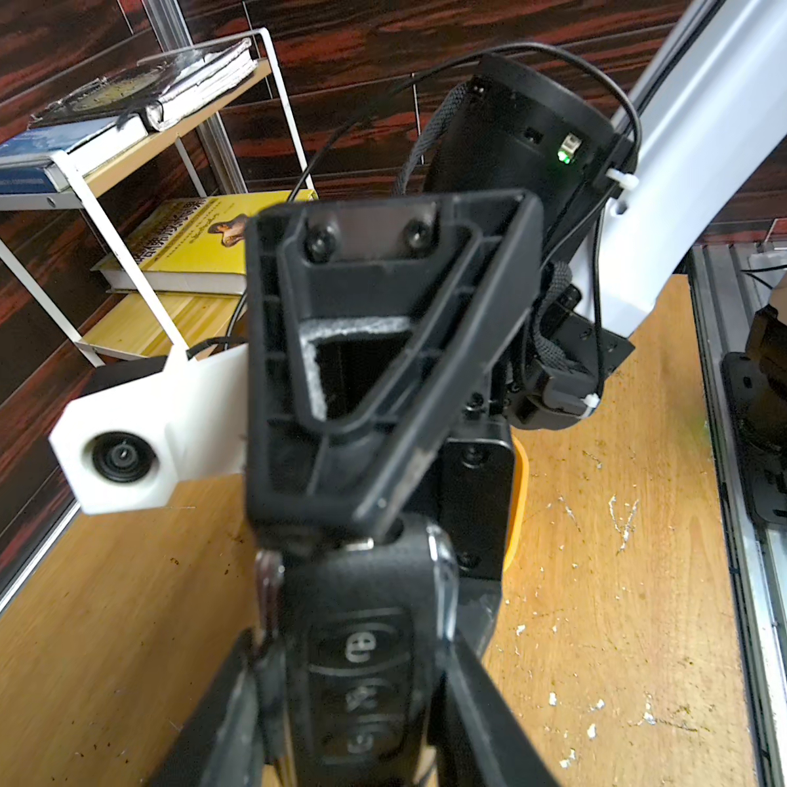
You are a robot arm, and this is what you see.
> Compute the depth of the black car key at (366, 647) in camera coordinates. Measure in inches.
3.0 inches
